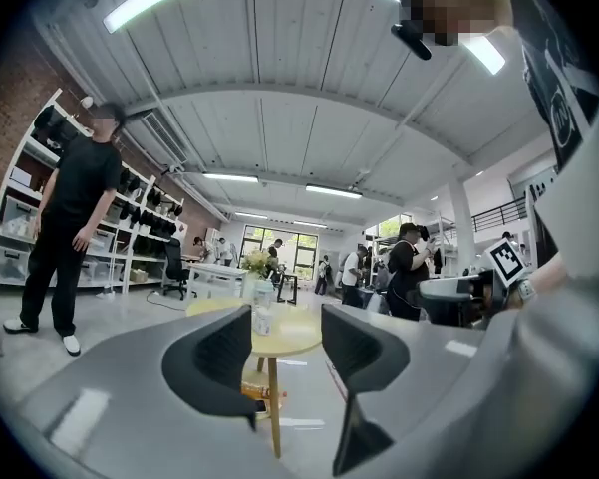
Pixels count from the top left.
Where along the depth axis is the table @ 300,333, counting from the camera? 509 mm from the camera.
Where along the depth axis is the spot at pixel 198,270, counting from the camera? 1511 mm from the camera.
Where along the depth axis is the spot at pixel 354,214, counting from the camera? 5027 mm from the camera.
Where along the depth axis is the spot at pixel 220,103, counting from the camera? 1471 mm from the camera.
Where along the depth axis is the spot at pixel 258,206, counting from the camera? 5005 mm from the camera.
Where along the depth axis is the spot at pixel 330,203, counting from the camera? 4471 mm from the camera.
